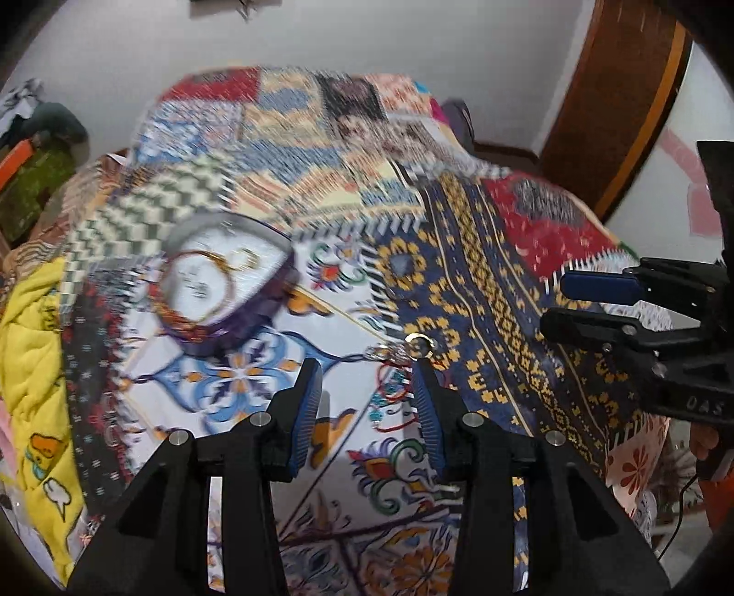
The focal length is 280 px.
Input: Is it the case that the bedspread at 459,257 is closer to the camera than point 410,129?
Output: yes
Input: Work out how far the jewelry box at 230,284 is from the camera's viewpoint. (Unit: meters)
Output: Somewhere near 0.162 meters.
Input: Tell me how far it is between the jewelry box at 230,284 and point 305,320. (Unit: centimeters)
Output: About 5.5 centimeters.
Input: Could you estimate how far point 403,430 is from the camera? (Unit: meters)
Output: Approximately 0.147 meters.
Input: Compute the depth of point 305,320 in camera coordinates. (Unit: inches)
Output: It's about 7.1 inches away.
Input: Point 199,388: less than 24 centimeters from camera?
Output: yes
